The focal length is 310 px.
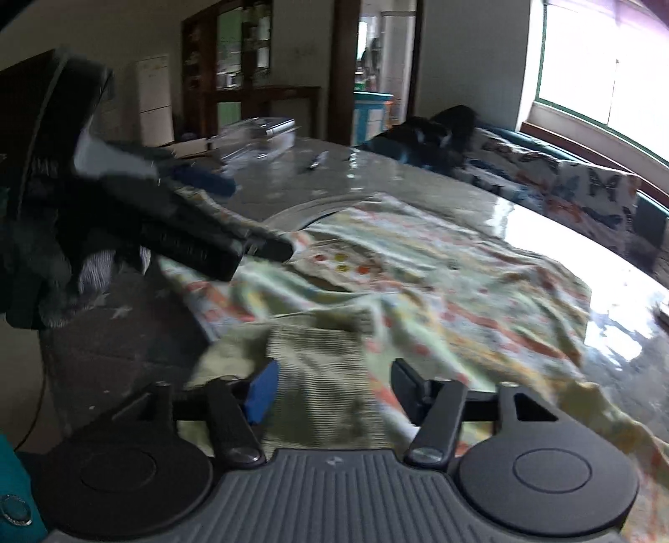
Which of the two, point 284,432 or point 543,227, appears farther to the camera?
point 543,227

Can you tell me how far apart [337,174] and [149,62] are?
4.516 meters

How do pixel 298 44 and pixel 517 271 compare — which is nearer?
pixel 517 271

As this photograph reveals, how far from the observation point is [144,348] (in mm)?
203

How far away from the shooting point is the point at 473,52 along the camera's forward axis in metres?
1.471

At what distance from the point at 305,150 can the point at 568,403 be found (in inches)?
26.81

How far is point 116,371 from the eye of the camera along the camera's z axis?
7.19 inches

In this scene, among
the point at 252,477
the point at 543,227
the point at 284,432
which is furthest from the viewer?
the point at 543,227

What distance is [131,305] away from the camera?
23.8 centimetres

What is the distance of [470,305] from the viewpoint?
268 mm

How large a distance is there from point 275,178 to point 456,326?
1.293 ft

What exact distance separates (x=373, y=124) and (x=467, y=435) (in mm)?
3824

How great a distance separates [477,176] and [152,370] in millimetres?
1782

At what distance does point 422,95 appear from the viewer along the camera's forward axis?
1892 millimetres

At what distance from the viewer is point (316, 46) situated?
2187 millimetres

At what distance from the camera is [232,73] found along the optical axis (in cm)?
380.4

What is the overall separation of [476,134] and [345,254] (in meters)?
1.830

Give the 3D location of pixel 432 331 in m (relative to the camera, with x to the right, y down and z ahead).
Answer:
(0.074, 0.032, 0.227)

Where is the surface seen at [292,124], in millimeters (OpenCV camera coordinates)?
(-98, -378, 634)

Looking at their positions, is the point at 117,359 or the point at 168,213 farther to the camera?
the point at 117,359

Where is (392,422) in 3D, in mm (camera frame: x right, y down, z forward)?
(32, 73, 159)

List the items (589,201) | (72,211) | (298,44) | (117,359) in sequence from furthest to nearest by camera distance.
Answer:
(298,44), (589,201), (117,359), (72,211)

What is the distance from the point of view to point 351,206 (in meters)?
0.413
